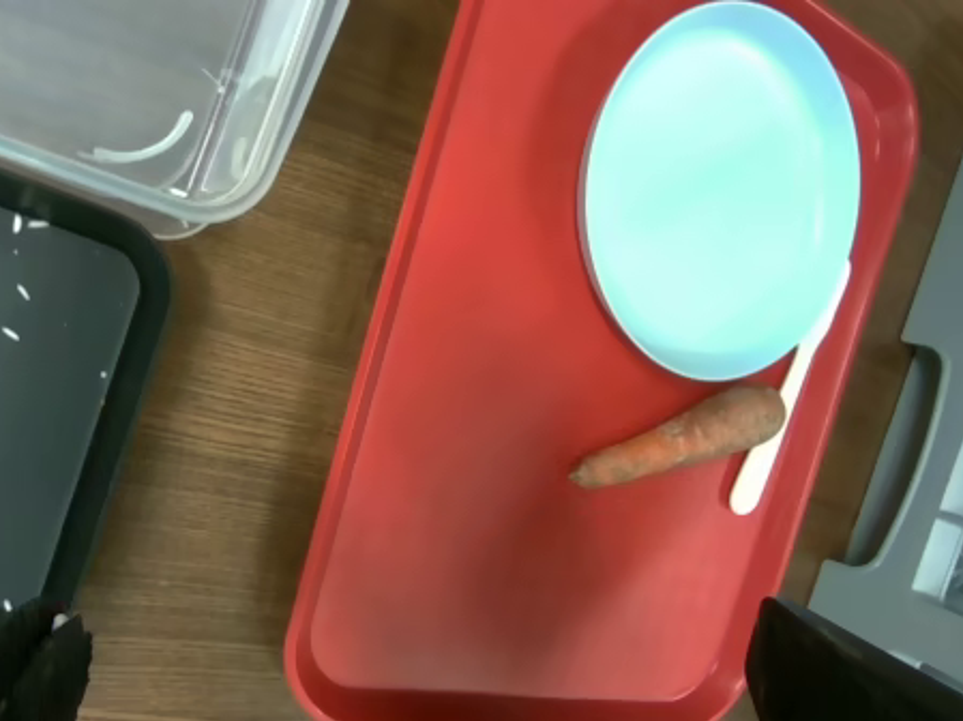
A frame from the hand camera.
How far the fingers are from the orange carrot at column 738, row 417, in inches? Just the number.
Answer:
12.2
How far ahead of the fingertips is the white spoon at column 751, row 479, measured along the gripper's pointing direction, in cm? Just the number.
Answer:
26.8
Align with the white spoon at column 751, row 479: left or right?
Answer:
right
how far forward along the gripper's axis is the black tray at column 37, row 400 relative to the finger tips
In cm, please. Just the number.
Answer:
15.8
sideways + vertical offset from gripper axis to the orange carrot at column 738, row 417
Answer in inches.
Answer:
right: 6.5 and down: 3.9
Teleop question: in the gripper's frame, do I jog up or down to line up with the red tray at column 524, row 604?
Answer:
down
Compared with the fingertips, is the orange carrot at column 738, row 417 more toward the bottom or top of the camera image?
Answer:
top
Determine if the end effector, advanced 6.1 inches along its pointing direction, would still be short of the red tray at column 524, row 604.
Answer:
yes
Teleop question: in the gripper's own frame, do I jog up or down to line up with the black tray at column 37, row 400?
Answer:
down
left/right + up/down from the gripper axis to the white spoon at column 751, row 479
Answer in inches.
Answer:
right: 7.6 and down: 6.0
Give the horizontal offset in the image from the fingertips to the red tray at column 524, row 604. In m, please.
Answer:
right: 0.056
